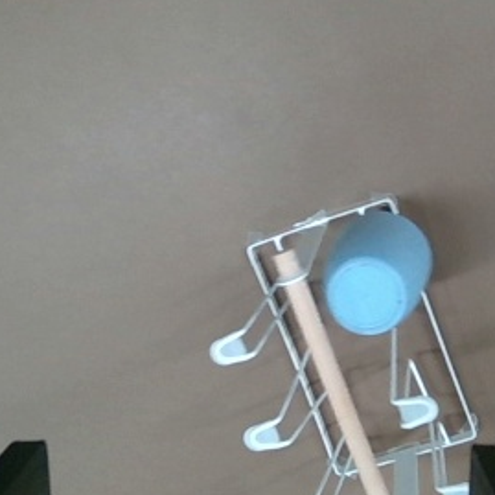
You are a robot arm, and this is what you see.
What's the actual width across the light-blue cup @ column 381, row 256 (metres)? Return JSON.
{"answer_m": 0.066}
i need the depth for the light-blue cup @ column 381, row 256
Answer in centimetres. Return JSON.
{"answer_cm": 46.2}
